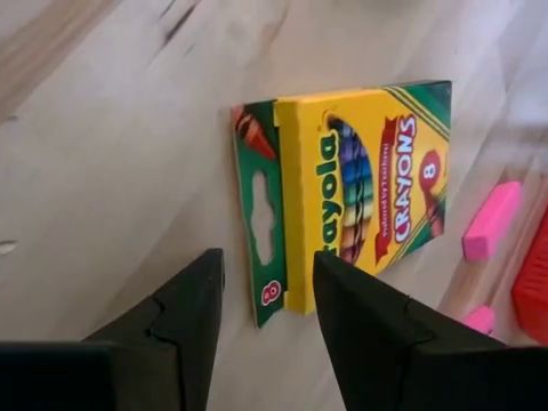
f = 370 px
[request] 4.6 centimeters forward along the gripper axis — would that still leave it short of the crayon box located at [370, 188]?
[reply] No.
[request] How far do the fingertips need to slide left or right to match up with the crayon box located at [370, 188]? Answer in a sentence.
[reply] With respect to the gripper tips, the lateral displacement of the crayon box located at [370, 188] is 1.4 inches to the right.
